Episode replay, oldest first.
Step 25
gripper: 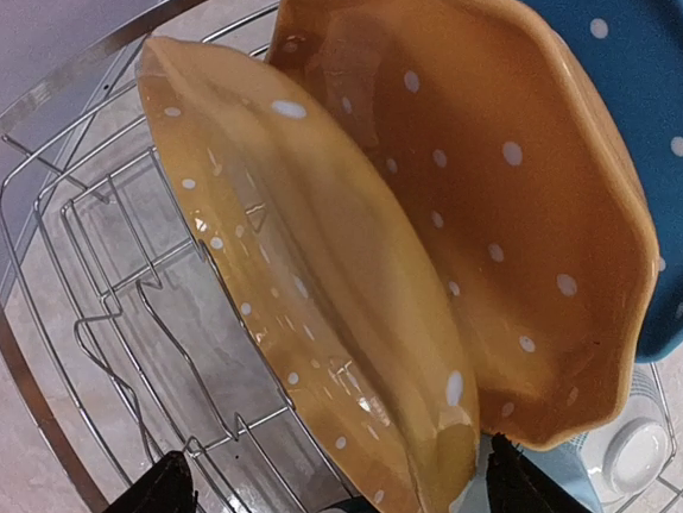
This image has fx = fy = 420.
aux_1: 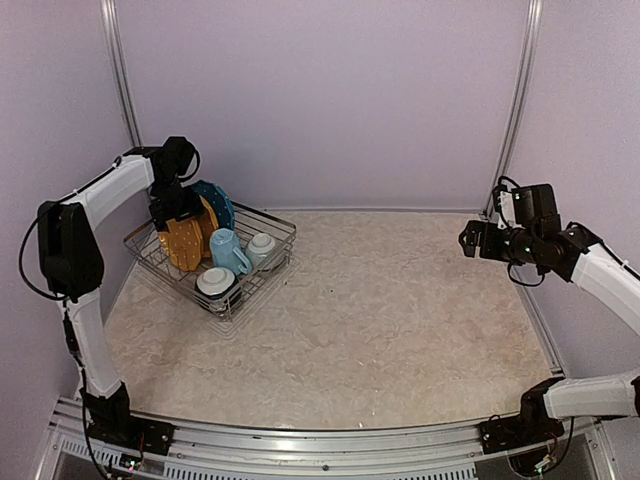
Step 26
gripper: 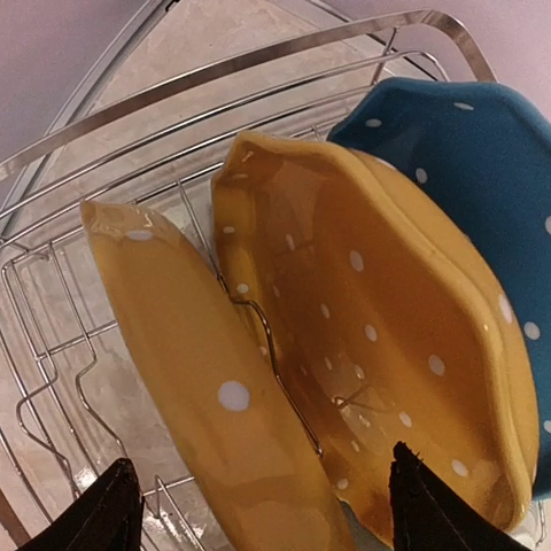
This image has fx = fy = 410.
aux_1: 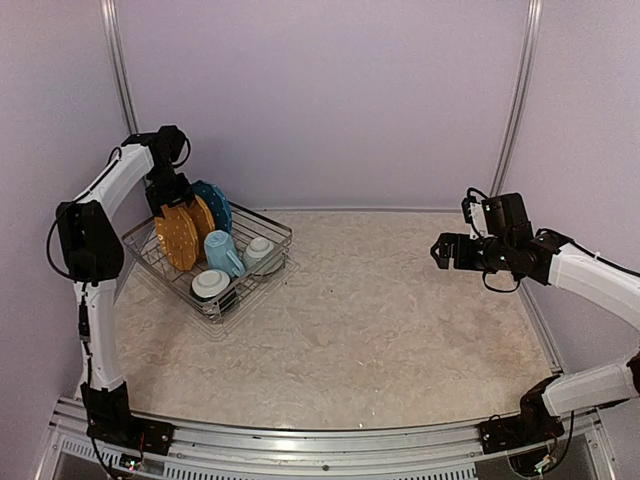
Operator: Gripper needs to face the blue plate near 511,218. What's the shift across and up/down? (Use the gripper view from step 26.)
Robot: Right: 8.4 cm; up: 5.3 cm.
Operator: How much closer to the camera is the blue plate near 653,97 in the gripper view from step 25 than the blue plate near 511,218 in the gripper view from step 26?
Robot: 2.6 cm.
